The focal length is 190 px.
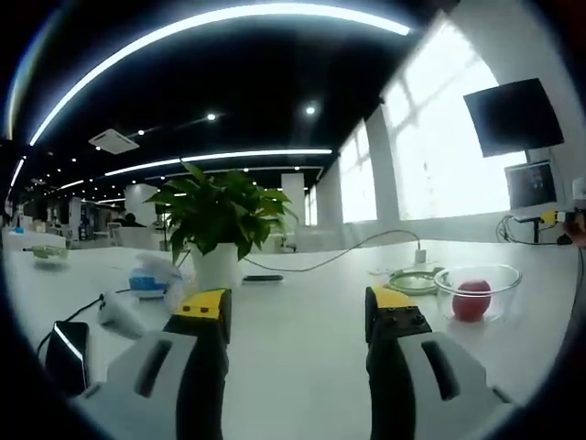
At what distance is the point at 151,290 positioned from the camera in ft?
0.97

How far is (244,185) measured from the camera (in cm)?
45.0

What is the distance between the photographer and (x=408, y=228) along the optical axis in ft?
6.66

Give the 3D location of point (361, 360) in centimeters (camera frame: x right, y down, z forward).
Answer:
(7.1, 17.2, 16.5)

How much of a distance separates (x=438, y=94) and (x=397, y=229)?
1.70 m

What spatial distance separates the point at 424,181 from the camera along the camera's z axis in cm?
173.4

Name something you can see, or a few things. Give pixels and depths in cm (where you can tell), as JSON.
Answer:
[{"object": "potted plant", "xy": [221, 225], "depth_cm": 38.4}, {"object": "clear container", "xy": [481, 291]}, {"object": "green lid", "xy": [417, 280], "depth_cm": 41.5}, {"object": "white tabletop", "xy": [302, 321], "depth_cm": 28.8}, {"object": "phone", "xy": [64, 344]}]

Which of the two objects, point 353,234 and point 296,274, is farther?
point 353,234

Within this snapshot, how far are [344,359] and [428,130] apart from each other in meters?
2.13

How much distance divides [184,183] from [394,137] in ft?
8.36

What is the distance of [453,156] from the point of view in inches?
49.95

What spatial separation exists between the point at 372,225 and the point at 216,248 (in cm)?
291.2

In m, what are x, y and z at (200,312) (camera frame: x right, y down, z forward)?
(-0.050, 0.051, 0.079)

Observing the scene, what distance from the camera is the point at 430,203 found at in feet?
5.41

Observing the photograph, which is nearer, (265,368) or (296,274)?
(265,368)

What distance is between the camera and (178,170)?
177.12 inches

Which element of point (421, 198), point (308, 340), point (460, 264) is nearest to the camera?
point (308, 340)

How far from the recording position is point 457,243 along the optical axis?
80.4cm
